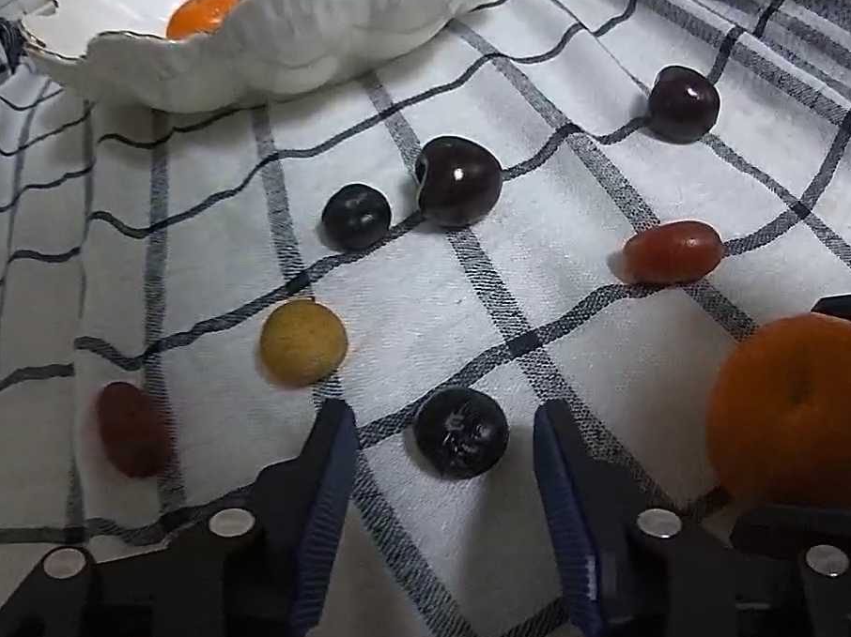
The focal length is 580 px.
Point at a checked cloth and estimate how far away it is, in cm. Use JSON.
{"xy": [66, 246], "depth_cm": 20.5}
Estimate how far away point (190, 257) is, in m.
0.19
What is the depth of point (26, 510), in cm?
13.3
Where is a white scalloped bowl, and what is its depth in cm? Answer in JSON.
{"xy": [317, 18], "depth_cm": 17.8}
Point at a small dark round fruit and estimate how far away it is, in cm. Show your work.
Location: (457, 428)
Endpoints: (413, 432), (507, 432)
Apparent span = 507 - 413 = 94 px
Real span ≈ 2.2 cm
Distance = focal length * real span / apparent span = 580 * 2.2 / 94 = 13.6 cm
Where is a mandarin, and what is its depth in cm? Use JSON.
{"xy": [807, 411], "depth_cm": 9.3}
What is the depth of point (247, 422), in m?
0.15
